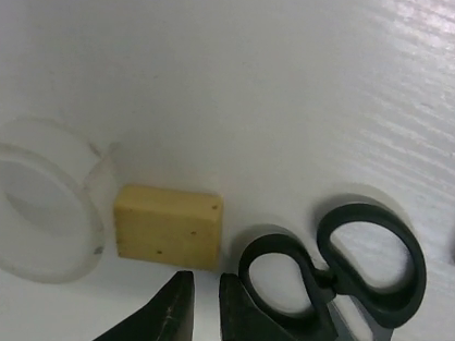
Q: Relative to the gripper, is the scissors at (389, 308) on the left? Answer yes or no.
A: no
